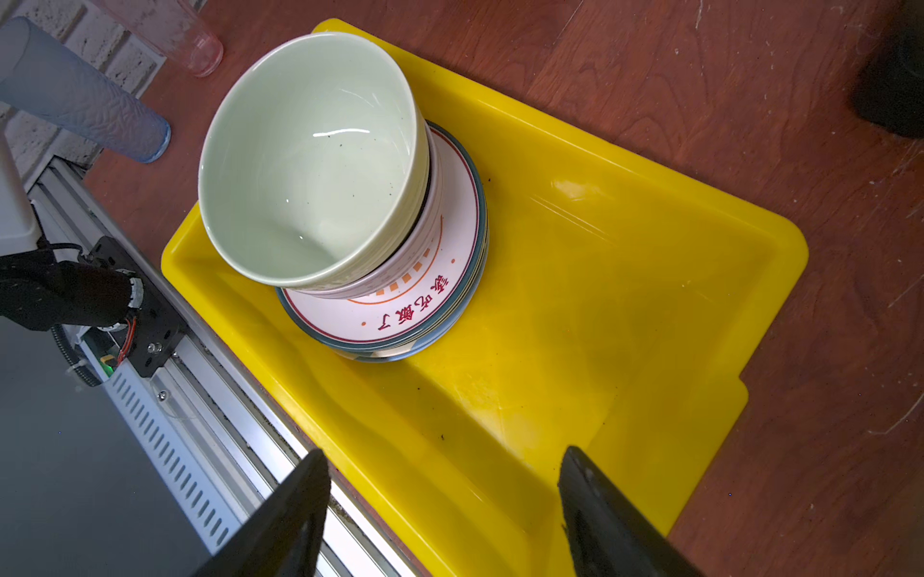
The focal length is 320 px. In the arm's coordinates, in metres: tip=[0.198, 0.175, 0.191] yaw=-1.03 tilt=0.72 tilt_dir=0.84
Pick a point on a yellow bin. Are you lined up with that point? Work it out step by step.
Yellow bin: at (624, 299)
Where the gripper would land, going straight down: (496, 395)
Gap right in the image ≈ 0.104 m
Gap up in the image ≈ 0.070 m
Image right, in the arm's axes = (cos(yaw), sin(yaw)) = (cos(-1.03), sin(-1.03)) = (0.515, -0.857)
Image up, in the arm's axes = (-sin(yaw), cos(yaw)) = (0.857, 0.515)
Move = gap right × image right + gap up × image up = 0.104 × (0.515, -0.857) + 0.070 × (0.857, 0.515) = (0.114, -0.053) m
Target = tip + move = (0.198, 0.175) + (0.114, -0.053) = (0.312, 0.122) m
Distance to move = √(0.114² + (-0.053)²) = 0.126 m
Lined up (within 0.02 m)? 0.126 ≥ 0.02, so no
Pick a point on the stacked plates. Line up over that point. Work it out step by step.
Stacked plates: at (425, 299)
Where the gripper would land, going straight down: (496, 395)
Gap right in the image ≈ -0.051 m
Gap up in the image ≈ 0.071 m
Image right, in the arm's axes = (cos(yaw), sin(yaw)) = (cos(-1.03), sin(-1.03)) = (0.515, -0.857)
Image up, in the arm's axes = (-sin(yaw), cos(yaw)) = (0.857, 0.515)
Move = gap right × image right + gap up × image up = -0.051 × (0.515, -0.857) + 0.071 × (0.857, 0.515) = (0.035, 0.080) m
Target = tip + move = (0.198, 0.175) + (0.035, 0.080) = (0.233, 0.255) m
Distance to move = √(0.035² + 0.080²) = 0.087 m
Lined up already (within 0.02 m)? 0.087 ≥ 0.02, so no
